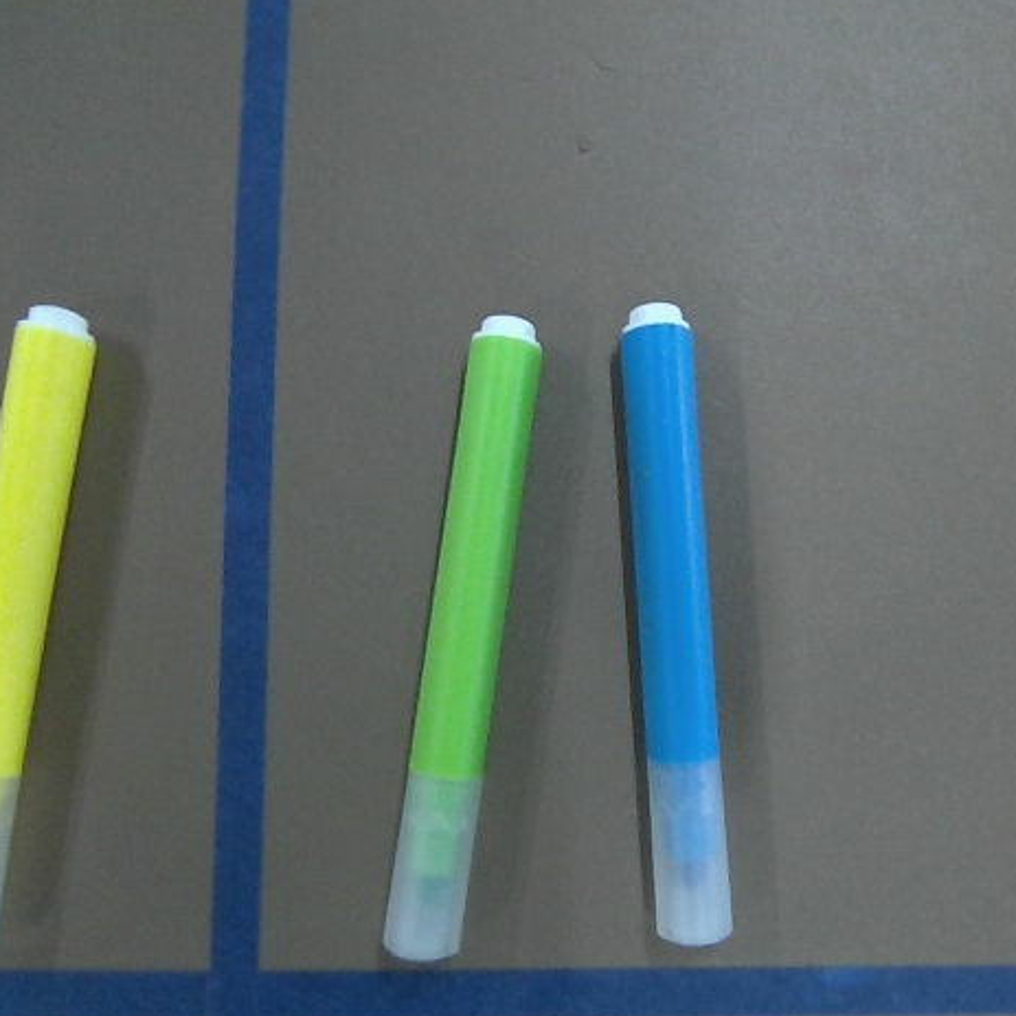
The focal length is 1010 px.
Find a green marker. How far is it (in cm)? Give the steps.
Pixel: (481, 510)
Edges: (419, 961), (508, 317)
Size in the image = sqrt((508 - 419)**2 + (961 - 317)**2) = 650 px
True size ~ 13.1 cm
Distance = focal length * true size / size in the image = 1010 * 13.1 / 650 = 20.4 cm
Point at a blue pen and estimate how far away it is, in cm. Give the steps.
Pixel: (657, 345)
Edges: (653, 303), (696, 945)
Size in the image = sqrt((696 - 653)**2 + (945 - 303)**2) = 643 px
True size ~ 13.1 cm
Distance = focal length * true size / size in the image = 1010 * 13.1 / 643 = 20.6 cm
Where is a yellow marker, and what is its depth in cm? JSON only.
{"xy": [51, 356], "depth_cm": 21.0}
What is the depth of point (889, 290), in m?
0.229
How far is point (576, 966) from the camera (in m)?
0.210
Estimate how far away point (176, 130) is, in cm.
22.9
